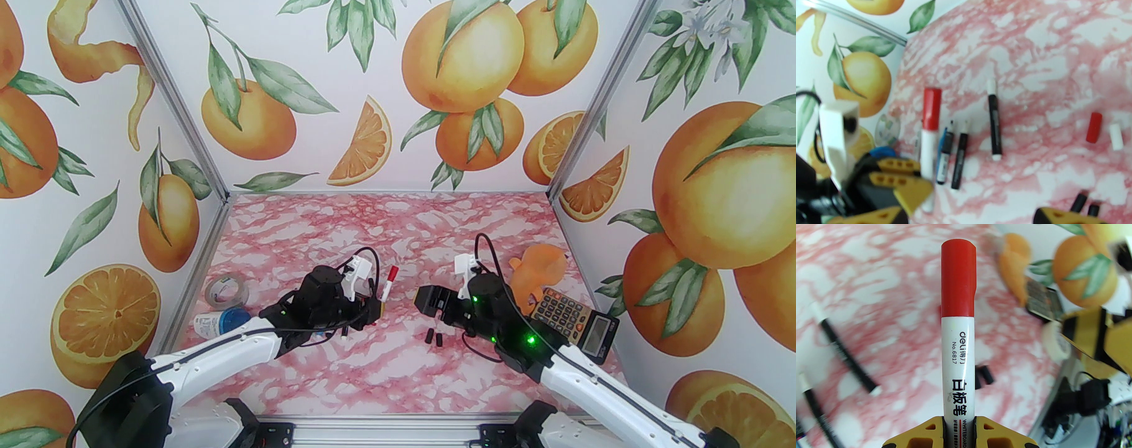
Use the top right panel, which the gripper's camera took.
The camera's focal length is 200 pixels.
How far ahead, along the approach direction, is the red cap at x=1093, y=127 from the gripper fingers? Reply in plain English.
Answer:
Only counting the approach direction, the red cap at x=1093, y=127 is forward of the fingertip plane by 12.3 centimetres.
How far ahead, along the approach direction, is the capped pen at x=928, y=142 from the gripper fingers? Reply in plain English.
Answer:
Only counting the approach direction, the capped pen at x=928, y=142 is forward of the fingertip plane by 9.0 centimetres.
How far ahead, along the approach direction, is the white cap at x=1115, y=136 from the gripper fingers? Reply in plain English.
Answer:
Only counting the approach direction, the white cap at x=1115, y=136 is forward of the fingertip plane by 9.7 centimetres.
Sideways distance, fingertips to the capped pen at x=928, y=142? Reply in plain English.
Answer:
The left/right gap between the gripper fingers and the capped pen at x=928, y=142 measures 4.1 centimetres left.
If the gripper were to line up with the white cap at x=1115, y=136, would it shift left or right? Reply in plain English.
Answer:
With respect to the fingers, the white cap at x=1115, y=136 is located on the right.
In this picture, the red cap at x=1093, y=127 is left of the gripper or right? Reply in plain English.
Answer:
To reach the red cap at x=1093, y=127, the hand has to go right.
